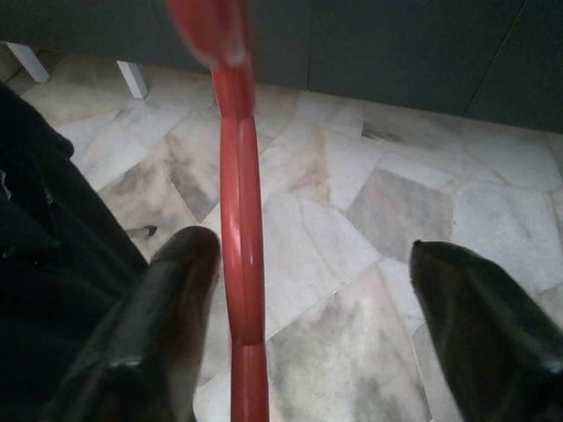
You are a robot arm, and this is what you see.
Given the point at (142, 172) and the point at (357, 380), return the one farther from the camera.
point at (142, 172)

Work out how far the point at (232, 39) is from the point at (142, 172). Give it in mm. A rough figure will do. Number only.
1073

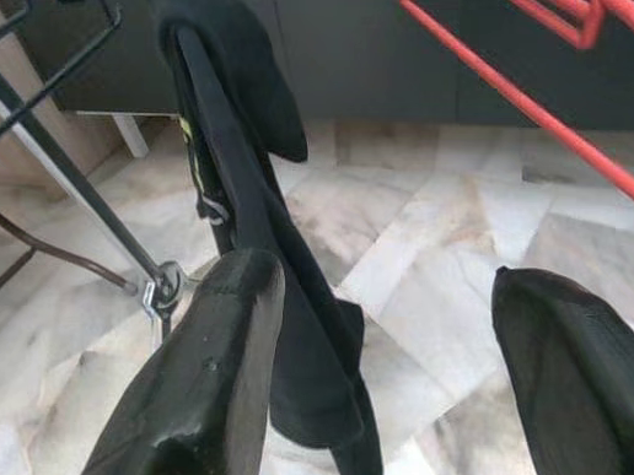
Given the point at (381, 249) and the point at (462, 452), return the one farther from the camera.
point at (381, 249)

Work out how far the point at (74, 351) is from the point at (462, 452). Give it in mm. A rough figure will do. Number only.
832

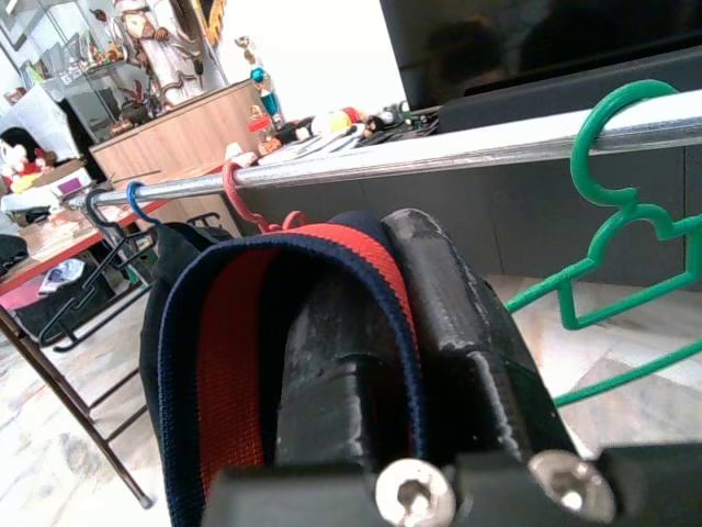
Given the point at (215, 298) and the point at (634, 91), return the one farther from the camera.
point at (634, 91)

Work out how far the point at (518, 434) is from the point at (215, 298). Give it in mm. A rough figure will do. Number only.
55

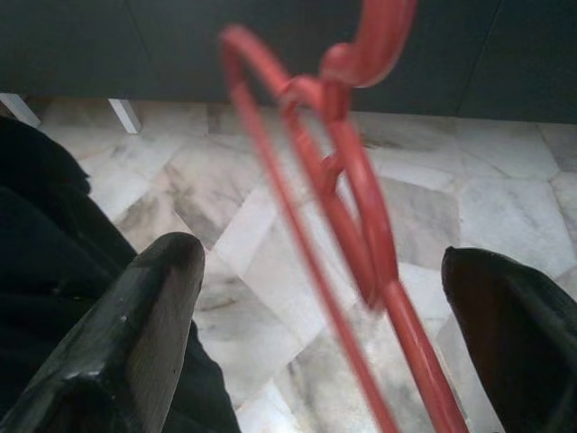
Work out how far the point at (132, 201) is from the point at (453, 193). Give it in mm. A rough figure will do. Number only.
939

